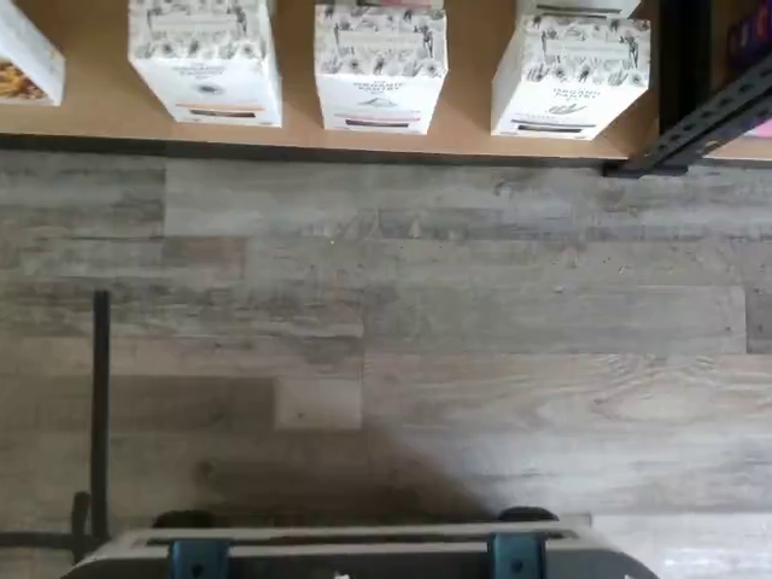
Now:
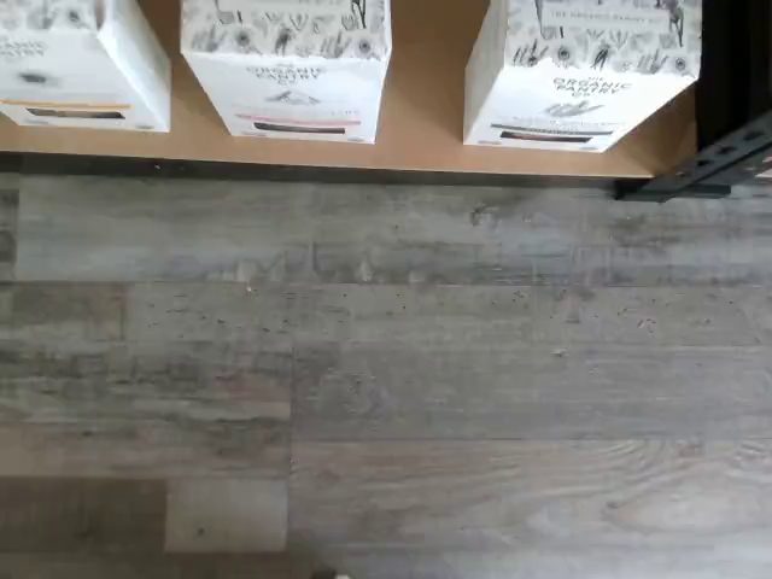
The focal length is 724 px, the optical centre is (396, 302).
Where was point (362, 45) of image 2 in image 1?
[430, 68]
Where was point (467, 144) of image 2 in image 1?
[493, 134]
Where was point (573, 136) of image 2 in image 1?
[569, 128]
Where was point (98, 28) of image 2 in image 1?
[262, 58]
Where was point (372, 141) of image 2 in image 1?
[425, 133]
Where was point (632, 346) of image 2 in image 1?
[614, 285]
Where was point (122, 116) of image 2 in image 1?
[254, 115]
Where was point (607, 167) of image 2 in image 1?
[595, 151]
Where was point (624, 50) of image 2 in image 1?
[599, 70]
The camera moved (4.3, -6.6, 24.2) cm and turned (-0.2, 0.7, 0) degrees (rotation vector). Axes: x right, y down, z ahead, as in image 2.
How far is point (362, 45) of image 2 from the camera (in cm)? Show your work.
Same point in image 1: (430, 68)
Lens distortion: small
With the camera's turn undone = (430, 68) rotated by (0.2, -0.7, 0) degrees = (421, 65)
Shift in x = 421 − 362 = 59 px
Pixels from centre = 421 − 396 = 25 px
Depth = (focal length × move right − pixels from centre × move ahead) ÷ shift = (724 × 4.3 − 25 × 24.2) ÷ 59 = (3113.2 − 605) ÷ 59 = 2508.2 ÷ 59 = 42.5 cm
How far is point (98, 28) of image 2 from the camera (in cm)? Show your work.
Same point in image 1: (262, 58)
Lens distortion: small
With the camera's turn undone = (262, 58) rotated by (0.2, -0.7, 0) degrees = (253, 55)
Shift in x = 253 − 98 = 155 px
Pixels from centre = 253 − 396 = -143 px
Depth = (focal length × move right − pixels from centre × move ahead) ÷ shift = (724 × 4.3 − (-143) × 24.2) ÷ 155 = (3113.2 − (-3460.6)) ÷ 155 = 6573.8 ÷ 155 = 42.4 cm
